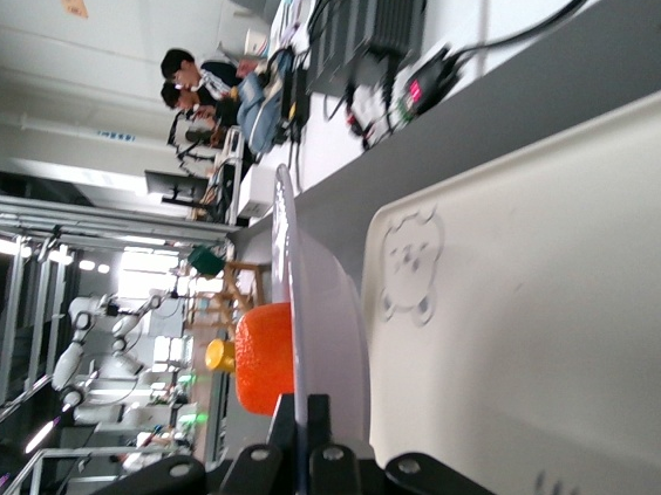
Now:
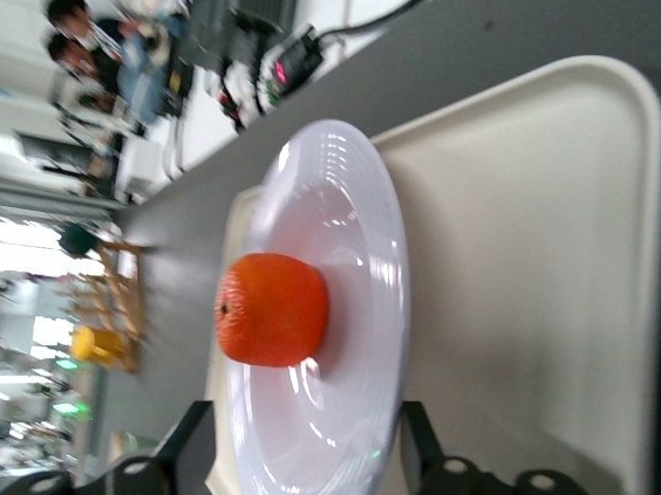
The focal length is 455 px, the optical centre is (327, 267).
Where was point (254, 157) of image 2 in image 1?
[389, 172]
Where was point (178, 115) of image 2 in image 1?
[298, 141]
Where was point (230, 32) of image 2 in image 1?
[357, 60]
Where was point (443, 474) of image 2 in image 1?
on the gripper
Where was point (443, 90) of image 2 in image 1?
[611, 91]
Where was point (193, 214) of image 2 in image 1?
[320, 231]
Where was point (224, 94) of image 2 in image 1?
[352, 116]
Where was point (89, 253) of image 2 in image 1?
[219, 271]
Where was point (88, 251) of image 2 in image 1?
[219, 269]
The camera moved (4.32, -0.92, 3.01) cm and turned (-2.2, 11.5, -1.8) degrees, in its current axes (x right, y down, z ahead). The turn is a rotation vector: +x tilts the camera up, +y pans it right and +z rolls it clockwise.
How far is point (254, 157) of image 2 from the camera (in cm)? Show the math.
In image 1: (389, 172)
Lens distortion: small
With the camera's turn undone = (389, 172) rotated by (2.2, -11.5, 1.8) degrees = (301, 155)
Parallax in x = 301 − 254 = 47 px
Pixels from centre = 301 − 327 = -26 px
Depth = (focal length × move right − pixels from centre × move ahead) / parallax = (455 × 4.32 − (-26) × 3.01) / 47 = (1965.6 − (-78.26)) / 47 = 2043.86 / 47 = 43.5 cm
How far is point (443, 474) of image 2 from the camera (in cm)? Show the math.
In image 1: it moves with the camera, so can't triangulate
Depth by eye ≈ 10.9 cm
